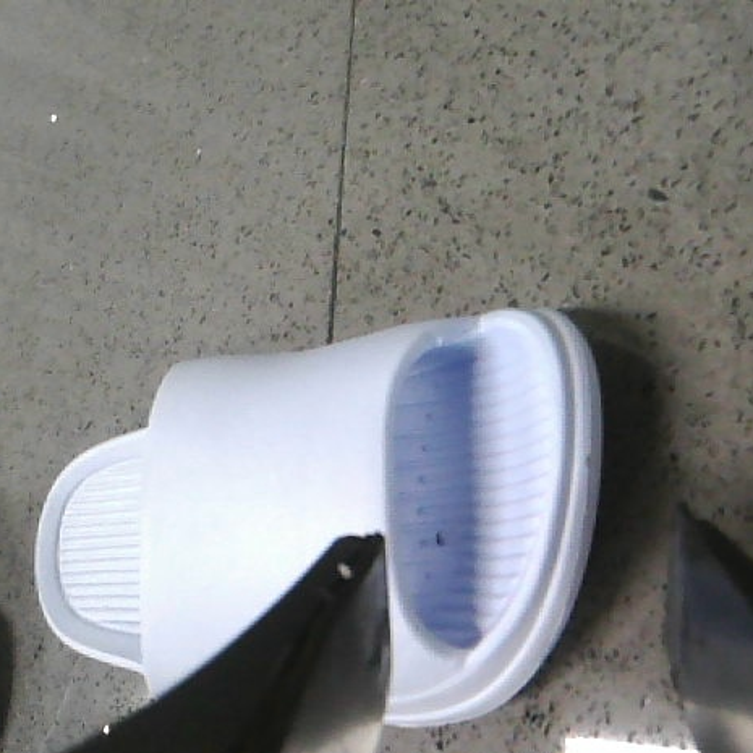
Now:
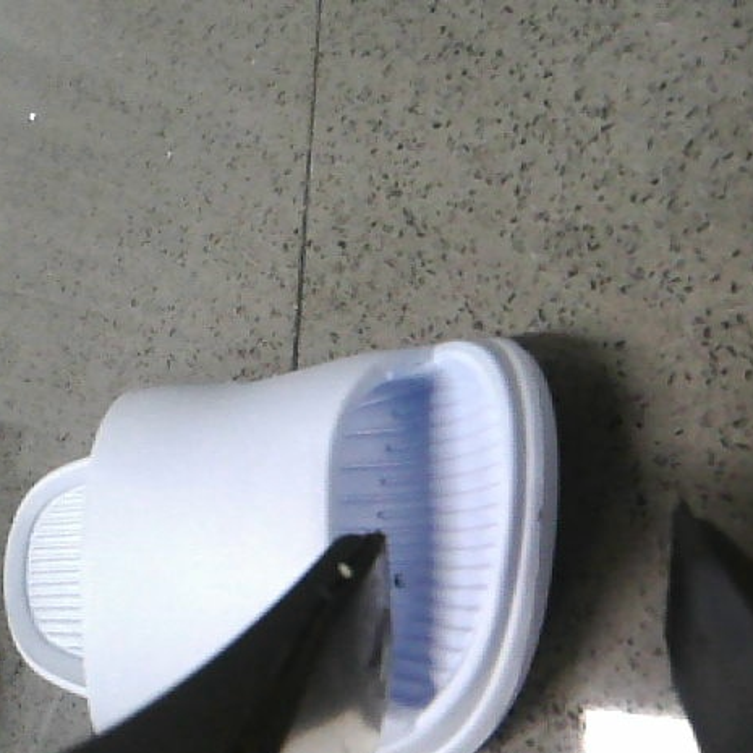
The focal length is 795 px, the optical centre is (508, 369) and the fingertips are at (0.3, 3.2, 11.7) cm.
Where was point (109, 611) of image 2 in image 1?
[166, 576]
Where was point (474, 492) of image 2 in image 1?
[520, 450]
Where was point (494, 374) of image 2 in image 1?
[543, 336]
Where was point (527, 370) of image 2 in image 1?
[572, 333]
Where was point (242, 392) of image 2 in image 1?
[295, 360]
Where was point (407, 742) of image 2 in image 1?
[457, 680]
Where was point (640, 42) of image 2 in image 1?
[669, 42]
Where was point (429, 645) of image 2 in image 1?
[473, 595]
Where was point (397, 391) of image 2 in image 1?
[443, 359]
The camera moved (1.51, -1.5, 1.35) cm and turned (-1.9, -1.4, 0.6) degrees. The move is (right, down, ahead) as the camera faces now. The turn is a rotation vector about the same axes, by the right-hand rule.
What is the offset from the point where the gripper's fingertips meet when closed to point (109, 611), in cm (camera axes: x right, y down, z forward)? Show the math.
In image 1: (166, 576)
Lens distortion: small
Corrected for the turn = (166, 576) rotated by (1.9, 1.4, -0.6) degrees = (193, 550)
Parallax in x = 193 − 109 = 84 px
Pixels from centre = 193 − 508 = -315 px
Depth = (focal length × move right − pixels from centre × move ahead) / parallax = (795 × 1.51 − (-315) × 1.35) / 84 = (1200.45 − (-425.25)) / 84 = 1625.7 / 84 = 19.4 cm
Right of the camera = (x − centre x) × depth / focal length = (109 − 508) × 19.4 / 795 = -9.7 cm
Down from the camera = (y − centre y) × depth / focal length = (611 − 369) × 19.4 / 795 = 5.9 cm
Offset = (right, down, depth) − fingertips = (-9.7, 5.9, 19.4) − (0.3, 3.2, 11.7) = (-10.0, 2.7, 7.7) cm
Would closing now pinch that exact spot? no
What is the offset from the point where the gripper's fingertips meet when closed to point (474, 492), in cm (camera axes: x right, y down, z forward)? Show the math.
In image 1: (520, 450)
Lens distortion: small
Corrected for the turn = (520, 450) rotated by (1.9, 1.4, -0.6) degrees = (540, 423)
Parallax in y = 423 − 492 = -69 px
Pixels from centre = 423 − 369 = 54 px
Depth = (focal length × move down − pixels from centre × move ahead) / parallax = (795 × (-1.5) − 54 × 1.35) / (-69) = (-1192.5 − 72.9) / (-69) = -1265.4 / (-69) = 18.3 cm
Right of the camera = (x − centre x) × depth / focal length = (474 − 508) × 18.3 / 795 = -0.8 cm
Down from the camera = (y − centre y) × depth / focal length = (492 − 369) × 18.3 / 795 = 2.8 cm
Offset = (right, down, depth) − fingertips = (-0.8, 2.8, 18.3) − (0.3, 3.2, 11.7) = (-1.1, -0.4, 6.6) cm
Would closing now pinch that exact spot? no
